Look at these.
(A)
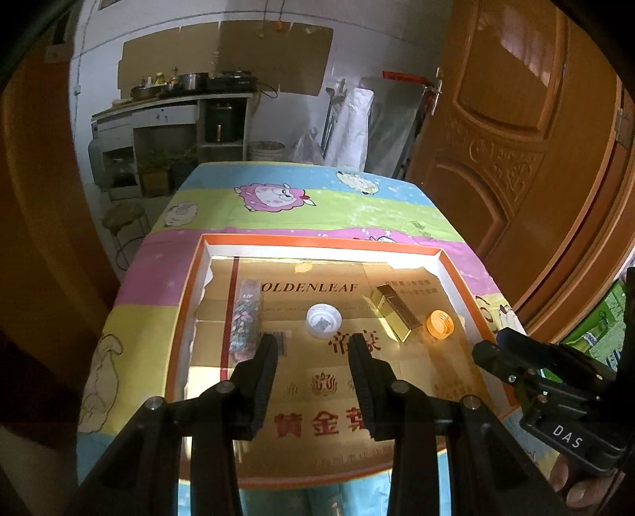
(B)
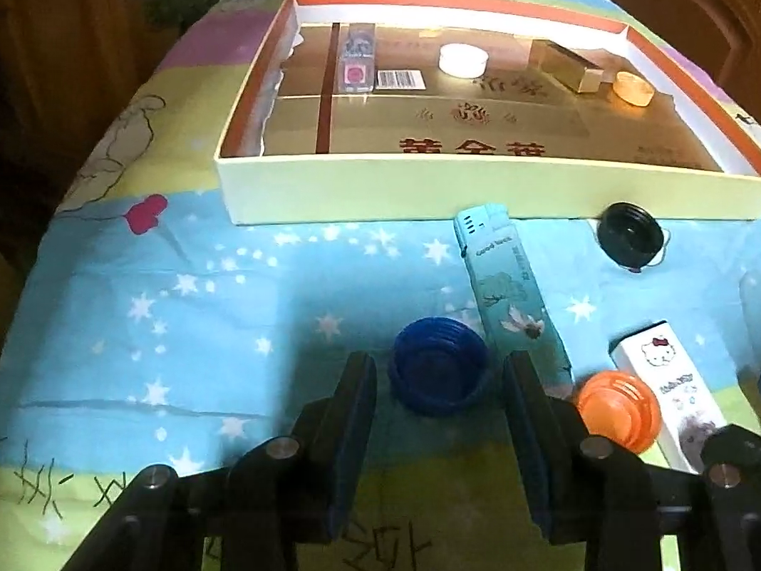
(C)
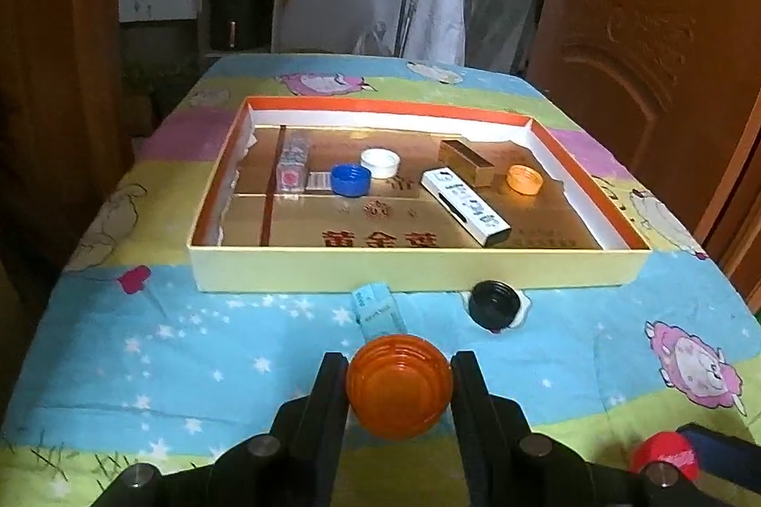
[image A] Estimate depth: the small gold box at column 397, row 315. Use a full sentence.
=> The estimated depth of the small gold box at column 397, row 315 from the camera is 8.5 inches.
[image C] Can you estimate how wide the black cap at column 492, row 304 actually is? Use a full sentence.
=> The real width of the black cap at column 492, row 304 is roughly 1.1 inches.
